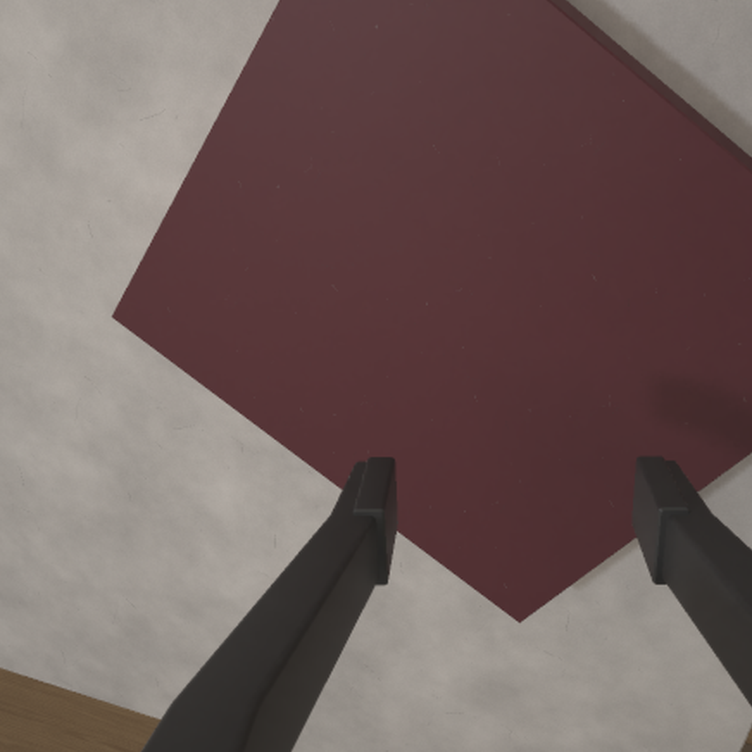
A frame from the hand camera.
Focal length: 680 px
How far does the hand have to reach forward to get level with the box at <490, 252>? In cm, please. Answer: 11
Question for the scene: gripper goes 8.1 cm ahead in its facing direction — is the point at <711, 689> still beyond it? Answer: yep
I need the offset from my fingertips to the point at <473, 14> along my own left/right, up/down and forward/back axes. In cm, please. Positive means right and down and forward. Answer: (-1, -12, 10)
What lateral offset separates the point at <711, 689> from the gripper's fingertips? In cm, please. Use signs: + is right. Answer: 13
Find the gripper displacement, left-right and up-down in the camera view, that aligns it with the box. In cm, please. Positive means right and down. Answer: (0, -4)
